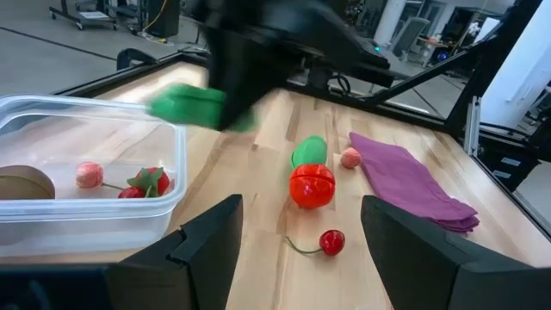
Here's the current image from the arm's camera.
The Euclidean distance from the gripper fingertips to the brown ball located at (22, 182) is 0.22 m.
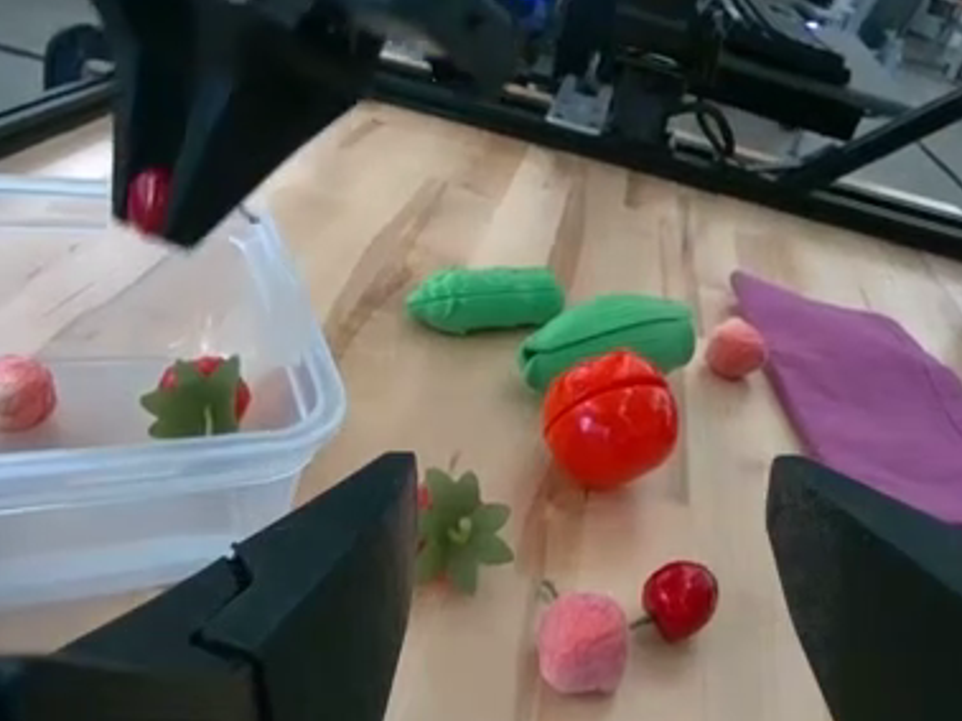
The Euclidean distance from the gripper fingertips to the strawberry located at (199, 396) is 0.21 m.
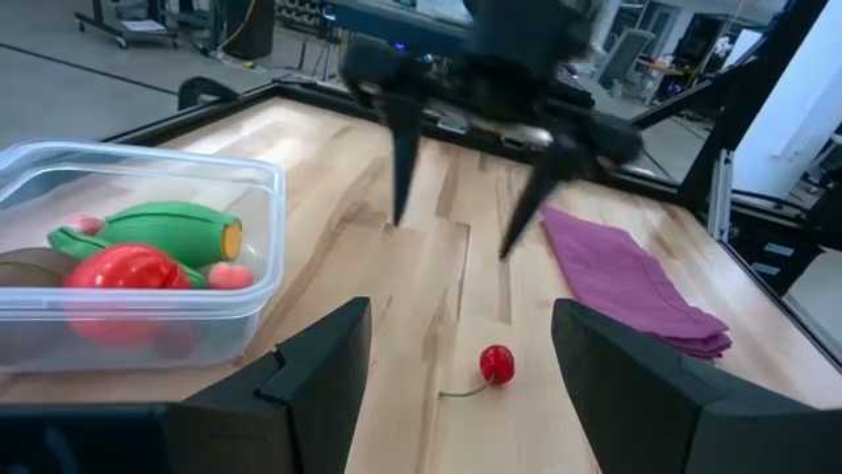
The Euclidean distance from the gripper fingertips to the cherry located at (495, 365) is 0.17 m.
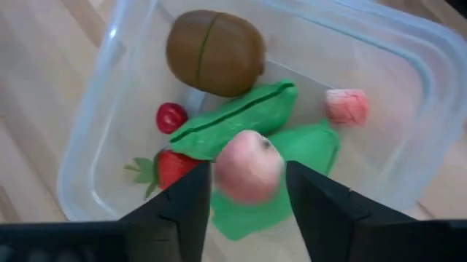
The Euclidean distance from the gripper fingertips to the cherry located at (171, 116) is 0.10 m.
